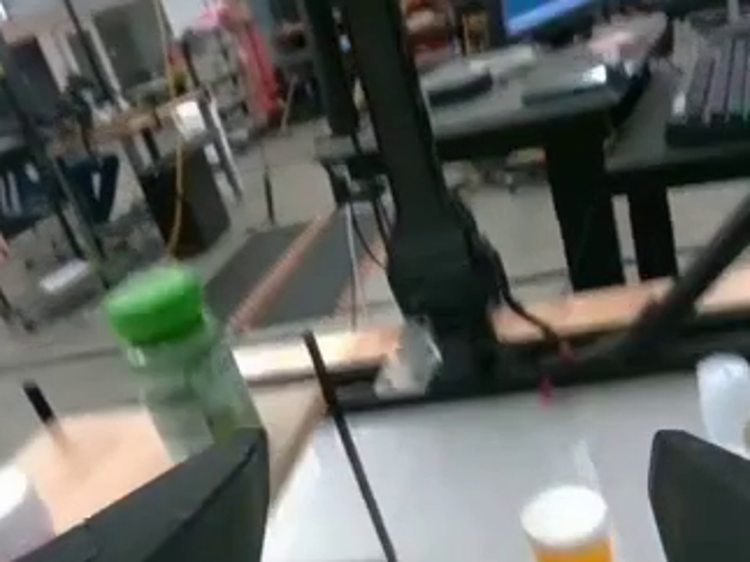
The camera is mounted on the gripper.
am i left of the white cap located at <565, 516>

Yes.

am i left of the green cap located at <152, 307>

No.

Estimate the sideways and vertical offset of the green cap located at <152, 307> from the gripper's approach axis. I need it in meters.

Left 0.122m / down 0.052m.

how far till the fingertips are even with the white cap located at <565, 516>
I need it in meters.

0.243m.

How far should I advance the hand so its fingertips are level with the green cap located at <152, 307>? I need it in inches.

9.0in.

